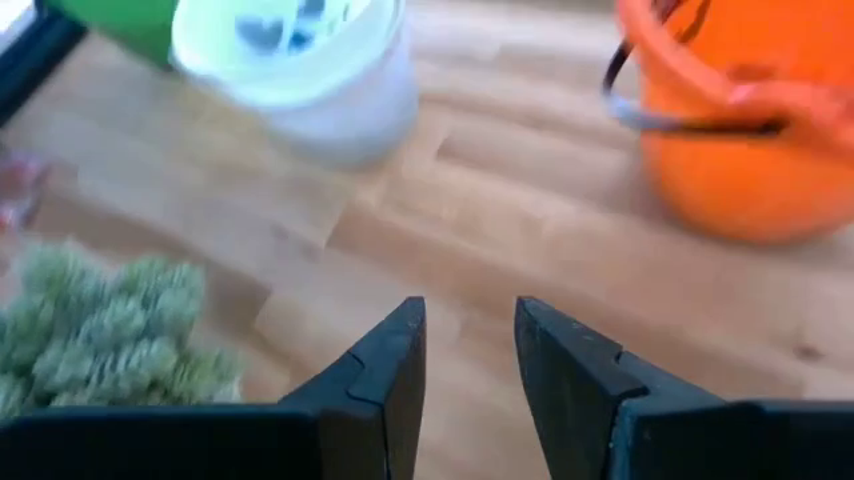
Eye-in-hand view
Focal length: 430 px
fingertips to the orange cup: 25.9 centimeters.
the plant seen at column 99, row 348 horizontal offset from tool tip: Left 15.5 centimeters.
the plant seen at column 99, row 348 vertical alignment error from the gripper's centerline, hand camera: Down 5.3 centimeters.
